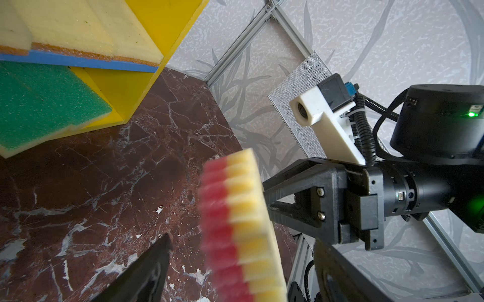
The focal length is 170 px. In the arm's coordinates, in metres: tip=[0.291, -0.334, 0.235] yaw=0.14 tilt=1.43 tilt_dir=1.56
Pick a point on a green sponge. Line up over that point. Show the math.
Green sponge: pixel (49, 103)
Where the gripper would land: (216, 259)
Offset right in the picture ≈ -0.179 m
Offset up in the picture ≈ 0.180 m
Picture right, in the arm's axes = (cos(yaw), sin(yaw)) = (cos(0.14), sin(0.14)) = (0.990, 0.140)
Picture up, in the arm's axes = (-sin(yaw), cos(yaw)) = (-0.140, 0.990)
Move = offset right * picture right + offset up * picture up = -0.179 * (0.990, 0.140) + 0.180 * (-0.140, 0.990) = (-0.202, 0.153) m
Goal = tip + move = (0.291, -0.334) + (-0.202, 0.153) = (0.089, -0.181) m
Length of the move = sqrt((-0.202)^2 + 0.153^2) = 0.253 m
Lined up before the move (within 0.02 m)? 0.253 >= 0.02, so no
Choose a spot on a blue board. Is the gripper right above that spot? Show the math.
Blue board: pixel (74, 62)
Where the gripper would land: (216, 259)
Offset right in the picture ≈ -0.155 m
Offset up in the picture ≈ 0.145 m
Picture right, in the arm's axes = (cos(yaw), sin(yaw)) = (cos(0.14), sin(0.14)) = (0.990, 0.140)
Picture up, in the arm's axes = (-sin(yaw), cos(yaw)) = (-0.140, 0.990)
Move = offset right * picture right + offset up * picture up = -0.155 * (0.990, 0.140) + 0.145 * (-0.140, 0.990) = (-0.174, 0.122) m
Goal = tip + move = (0.291, -0.334) + (-0.174, 0.122) = (0.117, -0.212) m
Length of the move = sqrt((-0.174)^2 + 0.122^2) = 0.213 m
Lined up (within 0.02 m)? 0.213 >= 0.02, so no
